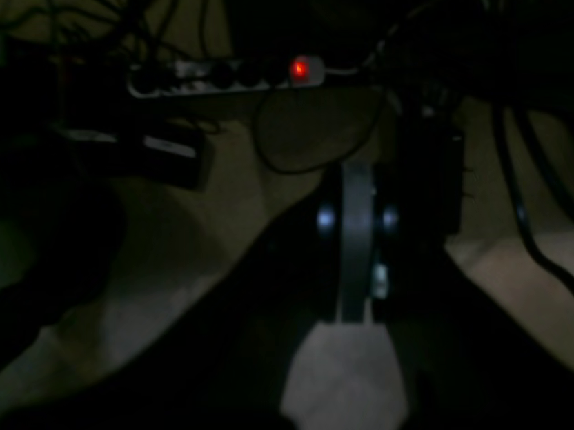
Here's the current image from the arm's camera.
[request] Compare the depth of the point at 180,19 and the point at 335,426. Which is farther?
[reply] The point at 335,426
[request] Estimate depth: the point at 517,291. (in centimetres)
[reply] 83.8 centimetres
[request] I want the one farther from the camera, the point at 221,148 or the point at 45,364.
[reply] The point at 45,364
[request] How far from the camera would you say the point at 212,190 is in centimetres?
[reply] 80.6 centimetres
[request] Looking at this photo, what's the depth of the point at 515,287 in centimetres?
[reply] 83.6 centimetres
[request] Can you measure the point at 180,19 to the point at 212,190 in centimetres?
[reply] 32.2 centimetres
